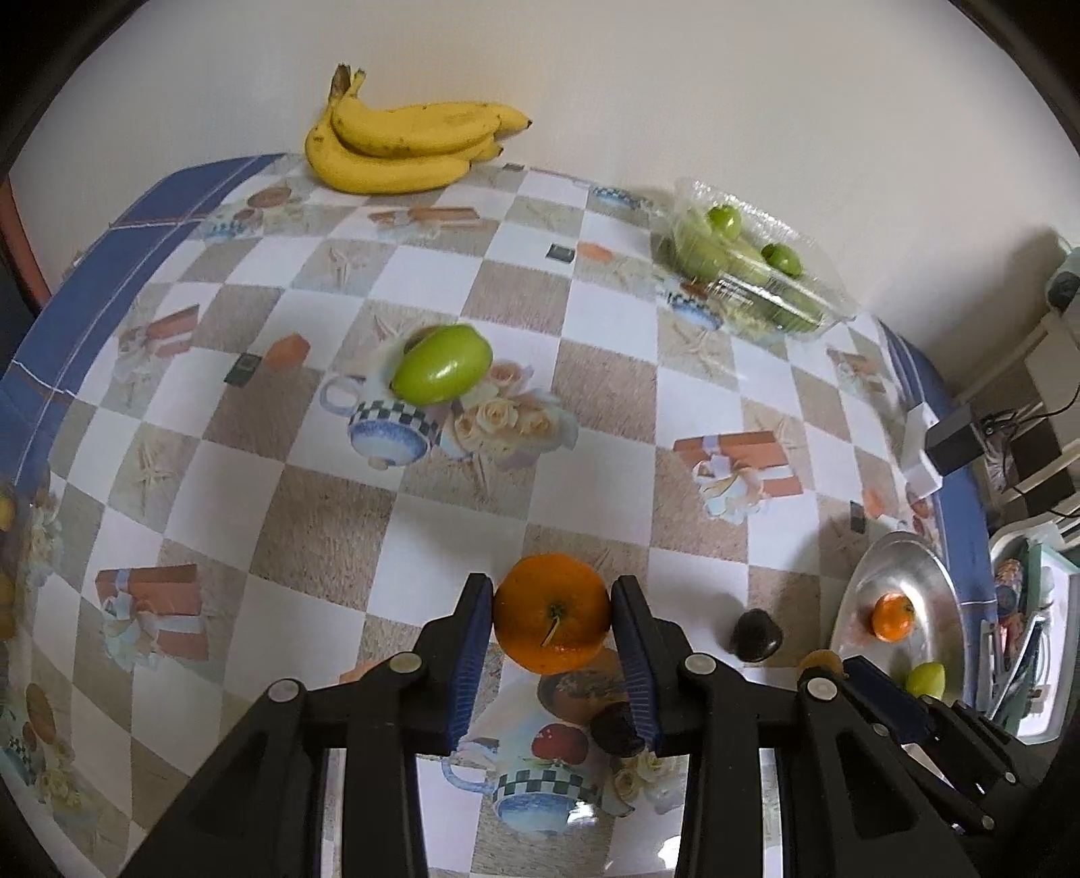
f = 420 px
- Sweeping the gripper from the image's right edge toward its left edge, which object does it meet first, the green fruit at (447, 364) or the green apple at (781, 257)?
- The green apple
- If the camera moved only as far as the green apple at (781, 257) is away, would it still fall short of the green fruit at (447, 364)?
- No
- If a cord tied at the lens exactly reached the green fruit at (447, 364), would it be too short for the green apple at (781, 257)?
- Yes
